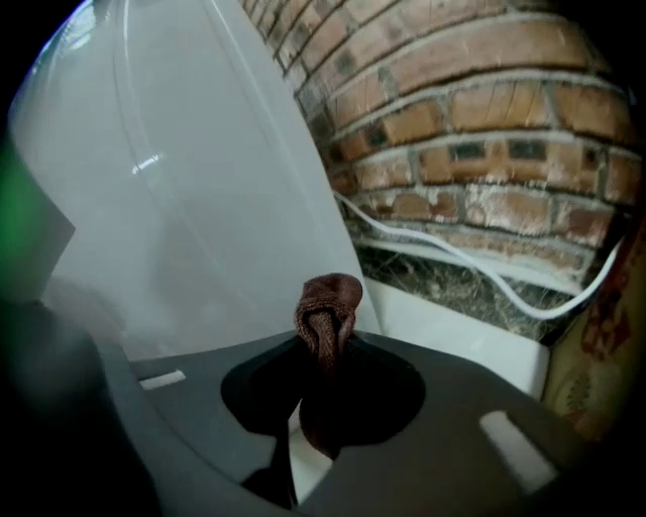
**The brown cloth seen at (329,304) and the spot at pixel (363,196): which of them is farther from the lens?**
The spot at pixel (363,196) is further away.

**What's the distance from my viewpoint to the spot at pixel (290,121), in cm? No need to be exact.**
Close to 9 cm.

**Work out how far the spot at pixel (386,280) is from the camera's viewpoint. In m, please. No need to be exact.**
Somewhere near 0.36 m.

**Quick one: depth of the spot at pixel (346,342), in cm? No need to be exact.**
8 cm, roughly.

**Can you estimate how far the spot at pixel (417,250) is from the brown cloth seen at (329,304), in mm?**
The distance is about 232 mm.

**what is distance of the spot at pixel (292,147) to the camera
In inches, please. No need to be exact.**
Depth: 4 in.

